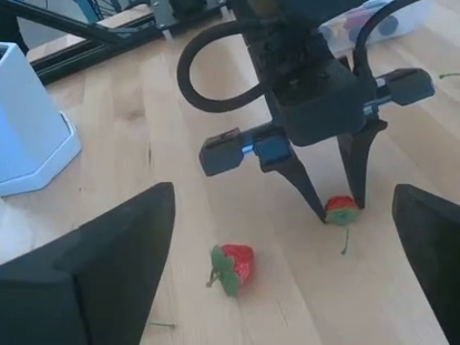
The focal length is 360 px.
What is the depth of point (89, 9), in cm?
194.6
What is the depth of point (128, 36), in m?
0.624
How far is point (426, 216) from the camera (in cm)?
9.0
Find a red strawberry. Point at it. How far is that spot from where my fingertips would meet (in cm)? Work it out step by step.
Where the fingertips would meet: pixel (291, 204), depth ≈ 10.9 cm
Red strawberry: pixel (232, 256), depth ≈ 27.3 cm
Ahead = object depth - fingertip depth = 27.3 - 10.9 = 16.4 cm
Right of the fingertips ≈ -2.9 cm
Down from the fingertips ≈ 6.8 cm
Straight-line distance = sqrt(ahead^2 + right^2 + down^2) = sqrt(16.4^2 + (-2.9)^2 + 6.8^2) = 18.0 cm
